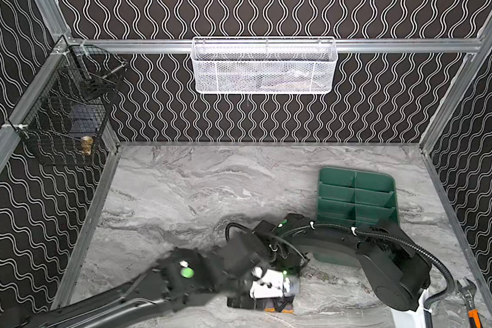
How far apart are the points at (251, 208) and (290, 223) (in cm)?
35.5
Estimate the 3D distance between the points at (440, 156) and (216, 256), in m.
1.011
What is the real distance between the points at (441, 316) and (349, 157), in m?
0.572
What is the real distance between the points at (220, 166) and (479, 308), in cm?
86.0
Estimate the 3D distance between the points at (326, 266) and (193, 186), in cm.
50.0
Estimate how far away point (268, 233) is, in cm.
78.7
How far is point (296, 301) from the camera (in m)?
0.869
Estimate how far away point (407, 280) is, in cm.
52.4
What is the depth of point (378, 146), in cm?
123.2
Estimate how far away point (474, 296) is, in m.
0.866
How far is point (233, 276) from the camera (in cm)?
52.4
